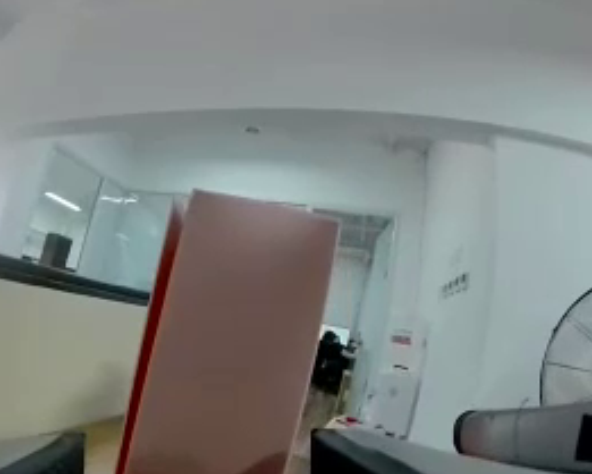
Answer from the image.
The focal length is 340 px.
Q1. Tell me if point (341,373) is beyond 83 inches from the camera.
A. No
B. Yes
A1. B

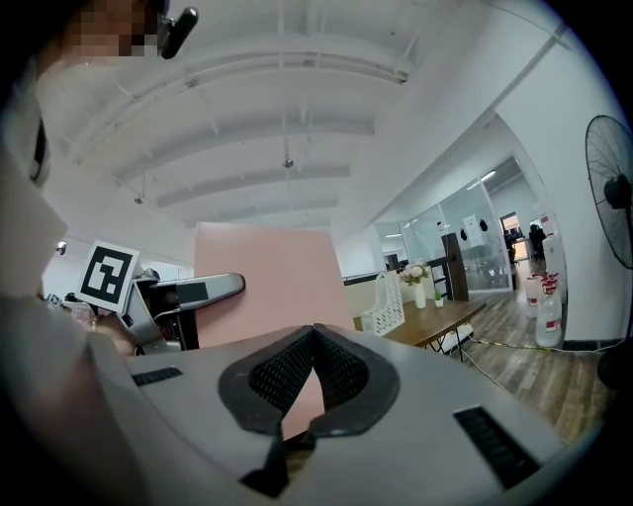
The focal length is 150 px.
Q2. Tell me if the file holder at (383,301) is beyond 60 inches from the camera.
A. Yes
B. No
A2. B

